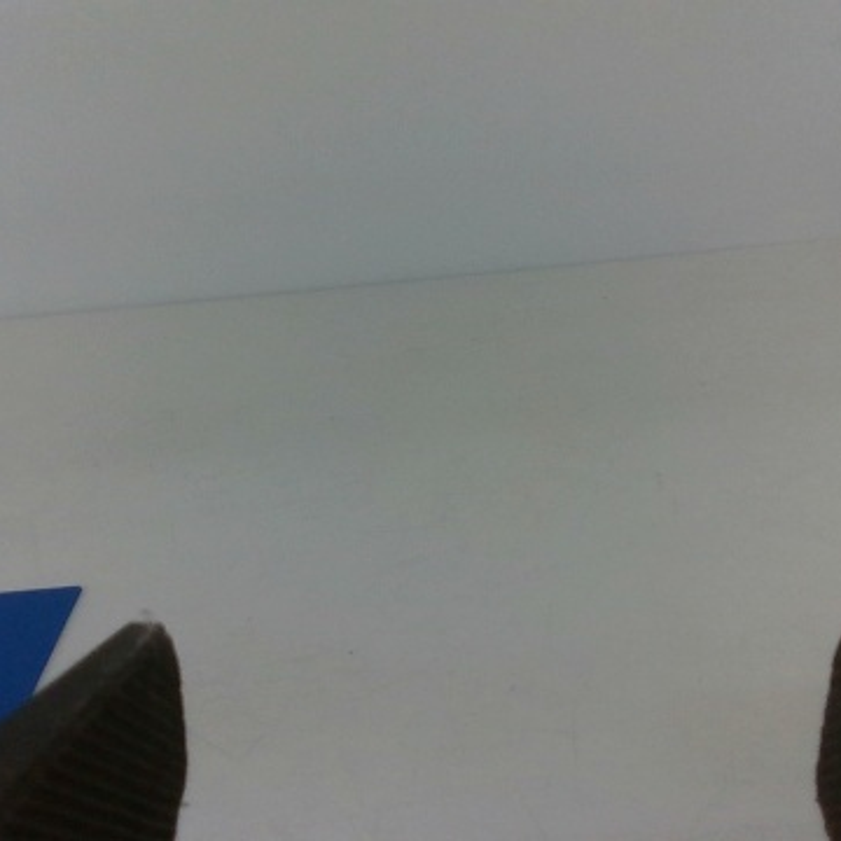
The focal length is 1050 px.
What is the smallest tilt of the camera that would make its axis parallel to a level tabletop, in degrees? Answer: About 30 deg.
